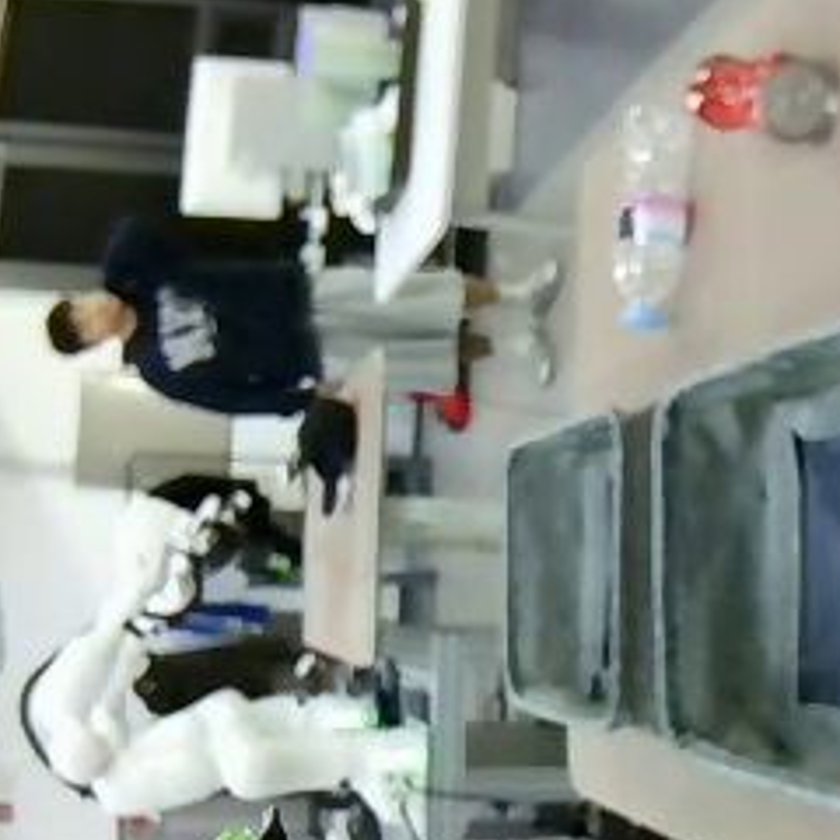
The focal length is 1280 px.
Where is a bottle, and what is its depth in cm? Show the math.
Pixel: (656, 187)
Edges: (645, 328), (662, 105)
Span in the image = sqrt((662 - 645)^2 + (328 - 105)^2) = 224 px
True span: about 17.2 cm
Distance from the camera = focal length * true span / span in the image = 1280 * 17.2 / 224 = 98.3 cm
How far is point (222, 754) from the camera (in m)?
2.246
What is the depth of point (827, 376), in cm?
69.1
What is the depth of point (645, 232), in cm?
94.2
